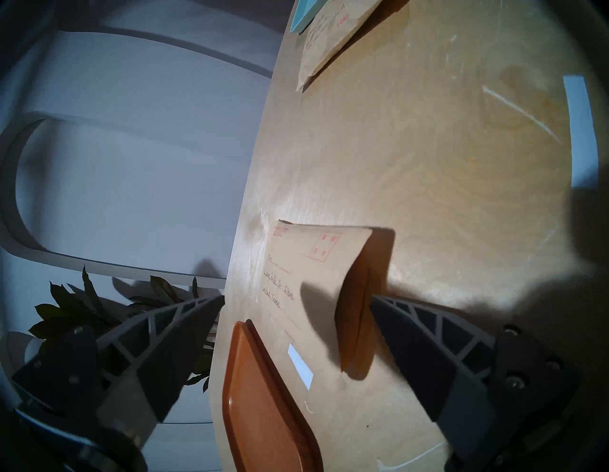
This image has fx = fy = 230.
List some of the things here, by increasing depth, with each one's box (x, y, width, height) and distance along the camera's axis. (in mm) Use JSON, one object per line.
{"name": "brown paper envelope", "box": [257, 221, 115, 150], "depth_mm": 130}
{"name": "white tape strip", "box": [288, 344, 25, 46], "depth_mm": 170}
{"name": "brown paper envelope", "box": [296, 0, 85, 91], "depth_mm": 173}
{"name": "orange tray", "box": [222, 320, 101, 152], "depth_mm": 205}
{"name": "teal tray", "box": [290, 0, 37, 34], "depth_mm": 330}

